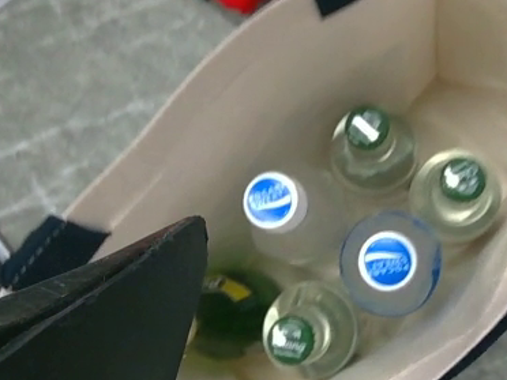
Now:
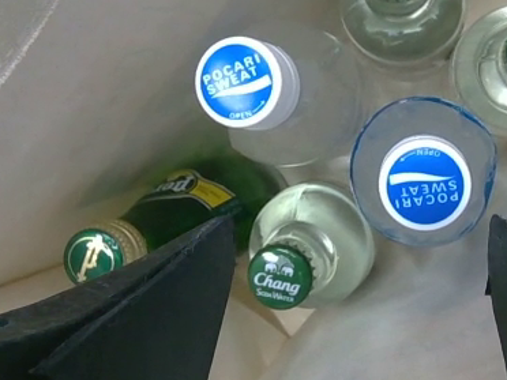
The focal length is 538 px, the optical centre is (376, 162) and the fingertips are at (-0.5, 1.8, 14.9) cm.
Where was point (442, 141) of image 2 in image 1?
[398, 234]
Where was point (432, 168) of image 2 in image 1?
[391, 249]
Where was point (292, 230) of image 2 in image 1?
[298, 309]
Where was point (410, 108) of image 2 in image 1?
[379, 218]
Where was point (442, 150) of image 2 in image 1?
[397, 239]
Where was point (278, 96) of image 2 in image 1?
[295, 209]
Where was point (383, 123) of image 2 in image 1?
[361, 228]
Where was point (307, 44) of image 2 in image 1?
[311, 178]
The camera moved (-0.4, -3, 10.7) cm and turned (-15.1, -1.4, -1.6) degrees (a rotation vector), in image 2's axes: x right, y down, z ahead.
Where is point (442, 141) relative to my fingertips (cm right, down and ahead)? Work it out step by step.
Match in image 1: (398, 234)
Lens distortion: small
Without the rotation = (398, 234) rotated by (15.1, 1.4, 1.6) degrees = (411, 92)
Parallax in y = 92 − 141 = -49 px
Pixels from centre = 92 − 162 = -70 px
Depth = (focal length × move down − pixels from centre × move ahead) ÷ parallax = (538 × (-3) − (-70) × 10.7) ÷ (-49) = (-1614 − (-749)) ÷ (-49) = -865 ÷ (-49) = 17.7 cm
Right of the camera = (x − centre x) × depth ÷ focal length = (442 − 376) × 17.7 ÷ 538 = 2.2 cm
Down from the camera = (y − centre y) × depth ÷ focal length = (141 − 162) × 17.7 ÷ 538 = -0.7 cm
From the fingertips = (right, down, depth) − fingertips = (2.2, -0.7, 17.7) − (-0.5, 1.8, 14.9) = (2.7, -2.5, 2.8) cm
Between the fingers? no
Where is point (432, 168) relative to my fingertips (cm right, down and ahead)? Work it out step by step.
Match in image 1: (391, 249)
Lens distortion: small
Without the rotation = (391, 249) rotated by (15.1, 1.4, 1.6) degrees = (404, 107)
Parallax in y = 107 − 168 = -61 px
Pixels from centre = 107 − 162 = -55 px
Depth = (focal length × move down − pixels from centre × move ahead) ÷ parallax = (538 × (-3) − (-55) × 10.7) ÷ (-61) = (-1614 − (-588.5)) ÷ (-61) = -1025.5 ÷ (-61) = 16.8 cm
Right of the camera = (x − centre x) × depth ÷ focal length = (432 − 376) × 16.8 ÷ 538 = 1.7 cm
Down from the camera = (y − centre y) × depth ÷ focal length = (168 − 162) × 16.8 ÷ 538 = 0.2 cm
From the fingertips = (right, down, depth) − fingertips = (1.7, 0.2, 16.8) − (-0.5, 1.8, 14.9) = (2.2, -1.6, 1.9) cm
Between the fingers? no
